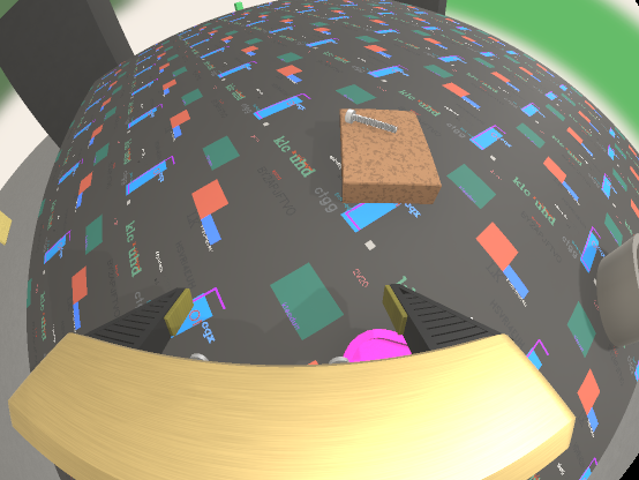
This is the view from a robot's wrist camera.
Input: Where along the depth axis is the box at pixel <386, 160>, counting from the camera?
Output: Depth: 15.9 cm.
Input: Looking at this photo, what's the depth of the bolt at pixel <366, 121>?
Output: Looks like 17.0 cm.
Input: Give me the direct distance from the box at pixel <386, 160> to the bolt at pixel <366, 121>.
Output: My estimate is 3.8 cm.
